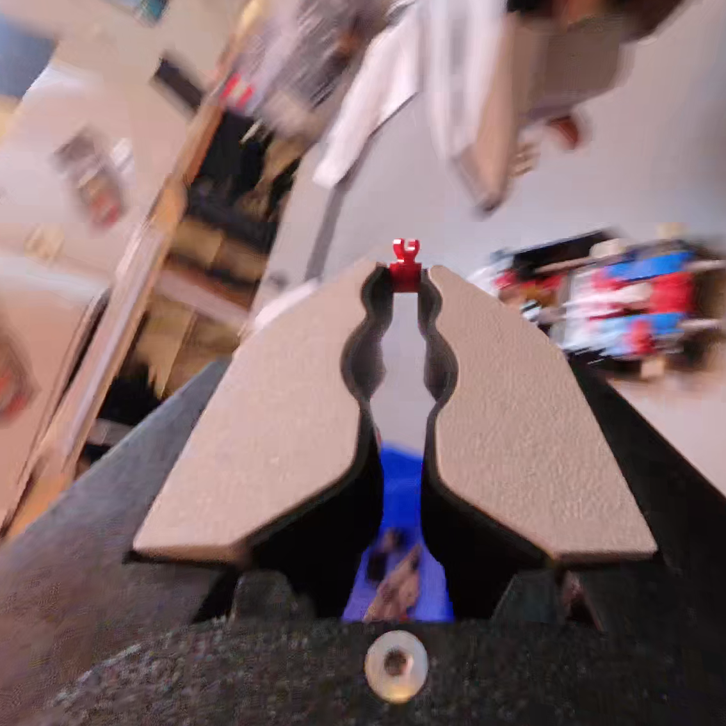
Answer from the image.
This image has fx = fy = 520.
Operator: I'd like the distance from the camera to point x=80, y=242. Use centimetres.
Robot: That's 43.6 centimetres.
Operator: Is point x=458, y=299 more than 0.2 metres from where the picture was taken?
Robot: no
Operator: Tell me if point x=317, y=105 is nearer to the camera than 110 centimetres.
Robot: yes
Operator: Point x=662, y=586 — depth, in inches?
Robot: I'd estimate 2.4 inches.
